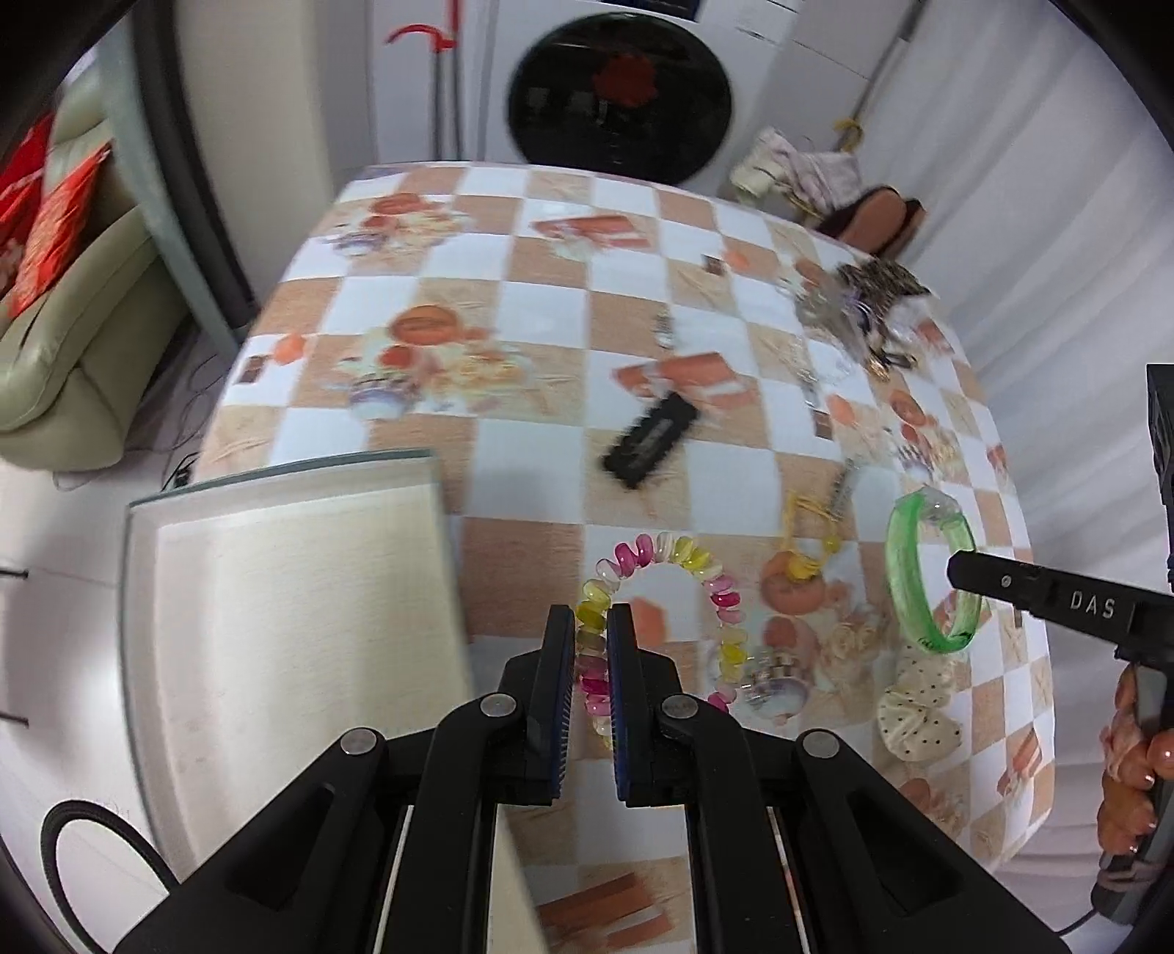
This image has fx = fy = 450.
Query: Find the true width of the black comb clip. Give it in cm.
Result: roughly 3.0 centimetres
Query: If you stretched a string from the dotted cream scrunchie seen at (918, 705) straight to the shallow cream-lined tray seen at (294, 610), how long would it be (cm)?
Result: roughly 37.2 centimetres
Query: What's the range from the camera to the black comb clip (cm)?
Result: roughly 27.9 centimetres
